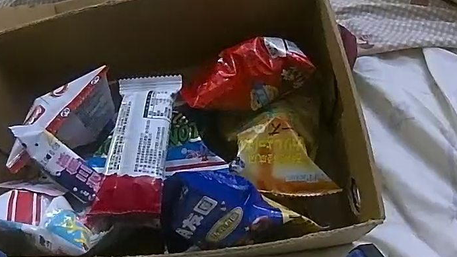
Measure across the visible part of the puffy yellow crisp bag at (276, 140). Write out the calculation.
True size ~ 6.4 cm
Edges: (268, 107), (290, 195)
Size in the image = sqrt((290 - 268)**2 + (195 - 107)**2) = 91 px
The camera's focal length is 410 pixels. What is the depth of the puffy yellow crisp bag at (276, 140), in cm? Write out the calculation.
Distance from the camera = focal length * true size / size in the image = 410 * 6.4 / 91 = 28.8 cm
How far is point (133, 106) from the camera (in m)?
0.262
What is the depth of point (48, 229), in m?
0.231
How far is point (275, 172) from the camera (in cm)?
26.7
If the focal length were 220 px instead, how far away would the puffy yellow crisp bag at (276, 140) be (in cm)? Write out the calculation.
Distance from the camera = focal length * true size / size in the image = 220 * 6.4 / 91 = 15.5 cm
